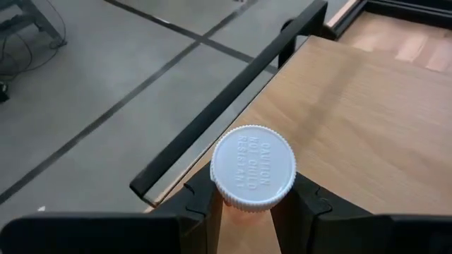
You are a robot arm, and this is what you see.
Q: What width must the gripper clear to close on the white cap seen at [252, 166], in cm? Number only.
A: 2.8
